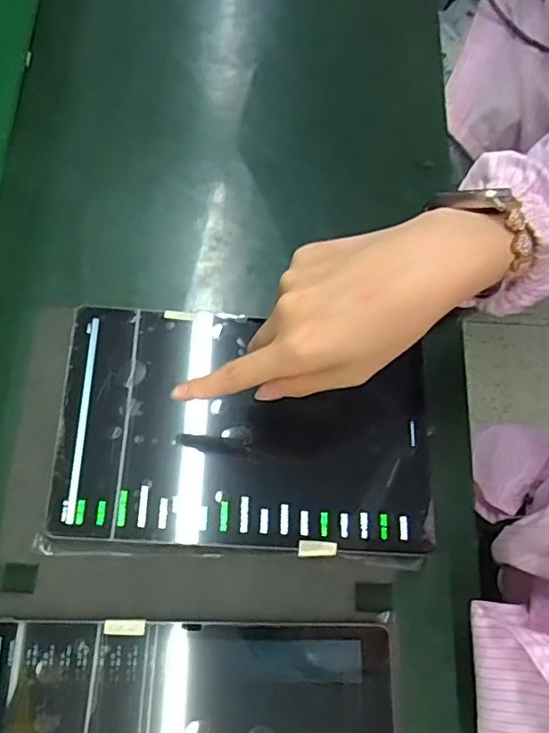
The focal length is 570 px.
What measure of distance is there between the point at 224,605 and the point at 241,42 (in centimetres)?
53.5

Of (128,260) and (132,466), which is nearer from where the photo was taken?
(132,466)

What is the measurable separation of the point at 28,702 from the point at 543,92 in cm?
88.2

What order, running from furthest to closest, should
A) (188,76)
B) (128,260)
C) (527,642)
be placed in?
(188,76) > (128,260) > (527,642)

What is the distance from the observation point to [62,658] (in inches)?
12.59

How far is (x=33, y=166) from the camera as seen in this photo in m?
0.508

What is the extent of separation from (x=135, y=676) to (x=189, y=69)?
54.3 cm

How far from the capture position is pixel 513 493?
49.1 cm

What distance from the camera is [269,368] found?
304 mm

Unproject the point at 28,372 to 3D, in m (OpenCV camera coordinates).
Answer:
(-0.182, 0.005, 0.410)

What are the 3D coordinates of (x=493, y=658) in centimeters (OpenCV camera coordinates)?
(12.0, 16.1, 30.4)

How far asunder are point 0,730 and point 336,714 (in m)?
0.198

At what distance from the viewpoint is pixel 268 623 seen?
34.1cm

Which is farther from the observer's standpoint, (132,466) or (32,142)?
(32,142)

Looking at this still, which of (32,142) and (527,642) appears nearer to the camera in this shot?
(527,642)

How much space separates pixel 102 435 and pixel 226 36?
0.444 metres

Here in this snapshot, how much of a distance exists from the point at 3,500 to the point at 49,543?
5.3 centimetres

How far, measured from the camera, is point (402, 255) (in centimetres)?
28.9

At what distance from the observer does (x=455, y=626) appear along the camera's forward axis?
0.380 meters

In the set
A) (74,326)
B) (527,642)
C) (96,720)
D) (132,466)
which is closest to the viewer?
(527,642)

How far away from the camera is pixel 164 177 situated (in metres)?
0.534

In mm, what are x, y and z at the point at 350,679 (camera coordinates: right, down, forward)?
(46, 190, 329)

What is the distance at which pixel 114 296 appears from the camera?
0.466 metres
